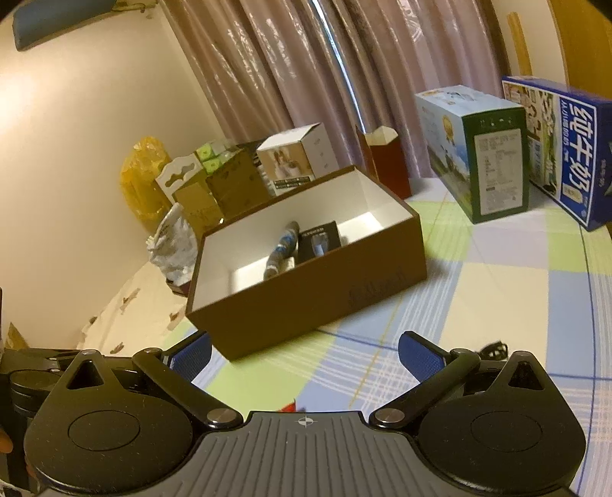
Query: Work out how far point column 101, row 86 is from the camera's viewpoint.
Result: approximately 1.161 meters
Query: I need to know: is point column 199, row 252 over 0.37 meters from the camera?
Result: yep
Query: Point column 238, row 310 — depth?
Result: approximately 0.375 meters
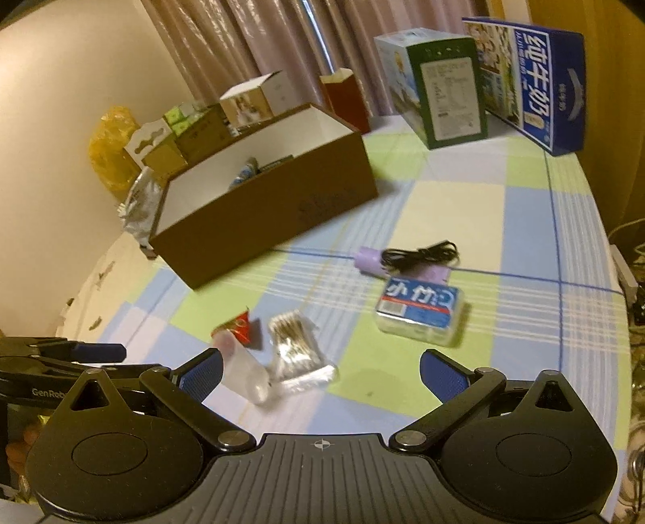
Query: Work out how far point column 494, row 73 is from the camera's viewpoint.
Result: approximately 0.429 meters
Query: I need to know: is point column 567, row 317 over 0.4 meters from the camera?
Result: nope
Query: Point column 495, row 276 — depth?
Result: approximately 0.301 meters
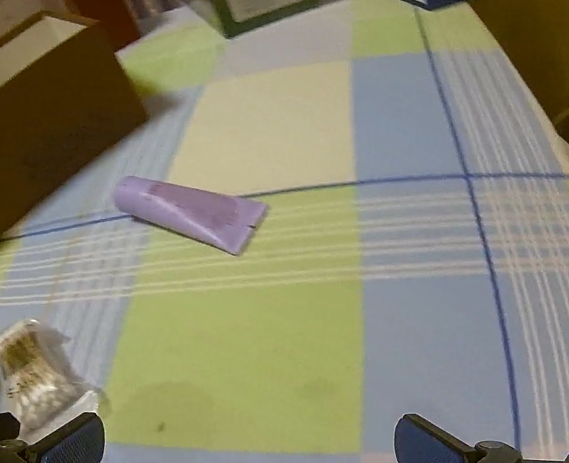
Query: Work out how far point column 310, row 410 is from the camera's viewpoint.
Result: approximately 0.206 meters
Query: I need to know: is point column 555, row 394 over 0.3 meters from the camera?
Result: nope
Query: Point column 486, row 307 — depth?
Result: approximately 0.221 meters
